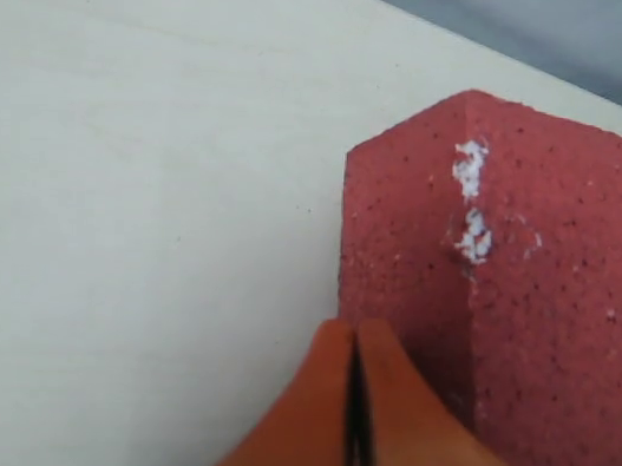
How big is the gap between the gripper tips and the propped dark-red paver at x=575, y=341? 49 mm
